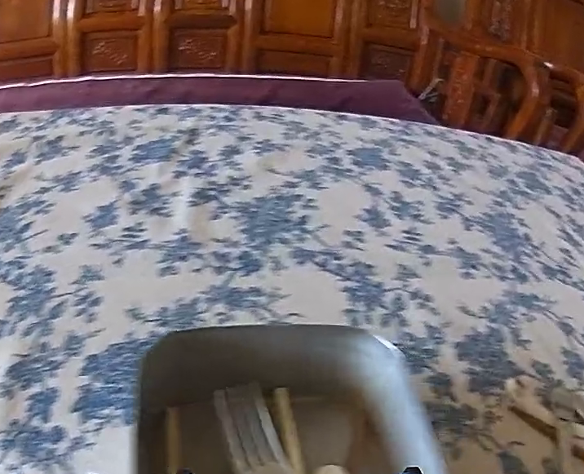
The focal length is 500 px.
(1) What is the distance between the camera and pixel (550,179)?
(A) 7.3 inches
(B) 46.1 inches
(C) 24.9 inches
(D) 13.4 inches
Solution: (C)
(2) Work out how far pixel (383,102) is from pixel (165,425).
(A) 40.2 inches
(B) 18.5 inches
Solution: (A)
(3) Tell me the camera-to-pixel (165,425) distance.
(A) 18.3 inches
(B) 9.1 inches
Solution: (B)
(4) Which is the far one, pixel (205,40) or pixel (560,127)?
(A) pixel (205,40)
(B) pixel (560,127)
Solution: (A)
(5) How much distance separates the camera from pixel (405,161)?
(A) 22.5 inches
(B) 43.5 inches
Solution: (A)
